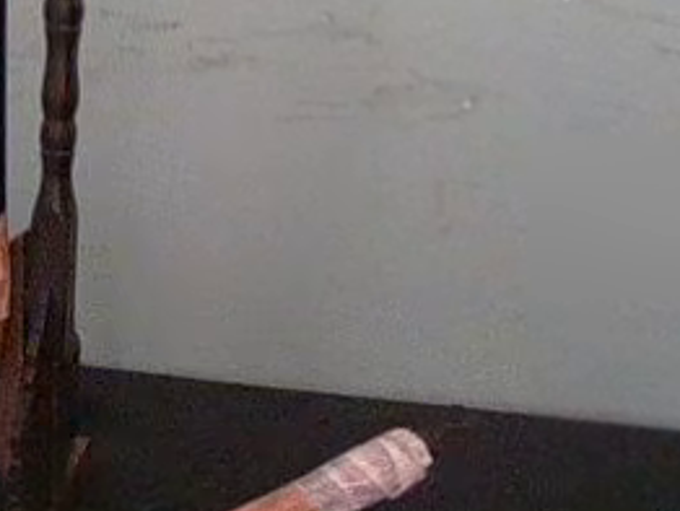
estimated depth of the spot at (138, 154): 50.4 centimetres
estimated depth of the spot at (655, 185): 50.6 centimetres
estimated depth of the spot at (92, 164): 50.6 centimetres
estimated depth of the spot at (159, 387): 52.0 centimetres
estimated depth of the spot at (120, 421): 48.5 centimetres
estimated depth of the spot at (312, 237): 51.8 centimetres
